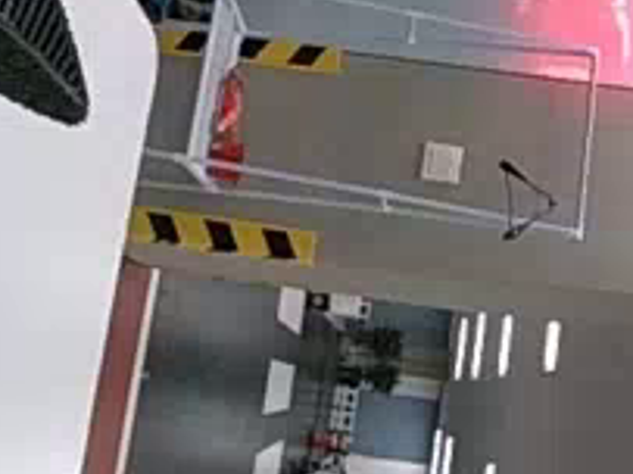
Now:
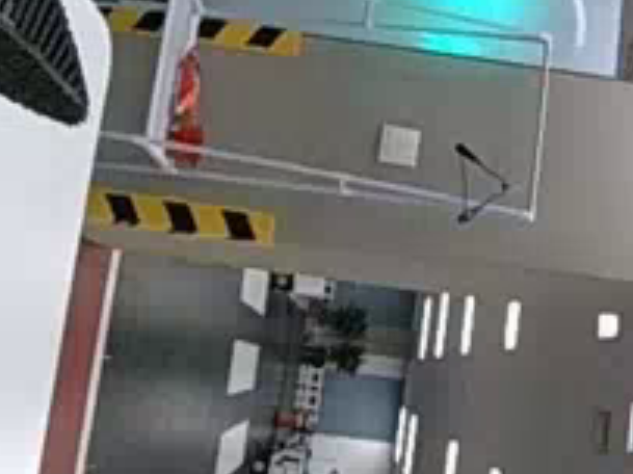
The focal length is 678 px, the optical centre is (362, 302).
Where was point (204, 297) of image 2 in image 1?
[241, 316]
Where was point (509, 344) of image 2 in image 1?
[549, 366]
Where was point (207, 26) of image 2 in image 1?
[248, 45]
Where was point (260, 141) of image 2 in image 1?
[301, 159]
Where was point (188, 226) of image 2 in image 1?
[228, 244]
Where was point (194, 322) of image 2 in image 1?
[232, 341]
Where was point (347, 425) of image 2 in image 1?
[382, 446]
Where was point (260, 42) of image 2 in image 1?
[302, 60]
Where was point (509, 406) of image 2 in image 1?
[549, 430]
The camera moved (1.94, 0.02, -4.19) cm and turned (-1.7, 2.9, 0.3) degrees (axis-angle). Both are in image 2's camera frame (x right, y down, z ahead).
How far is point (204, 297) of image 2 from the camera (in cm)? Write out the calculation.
In image 1: (241, 316)
Lens distortion: small
Corrected for the turn = (241, 316) rotated by (1.7, -2.9, -0.3) degrees = (205, 297)
Disparity in x = 205 - 204 = 1 px, too small to triangulate
Estimated depth: about 499.7 cm
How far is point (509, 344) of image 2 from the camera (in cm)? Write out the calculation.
In image 1: (549, 366)
Lens distortion: small
Corrected for the turn = (549, 366) rotated by (1.7, -2.9, -0.3) degrees = (512, 344)
Disparity in x = 512 - 509 = 3 px, too small to triangulate
Estimated depth: about 656.1 cm
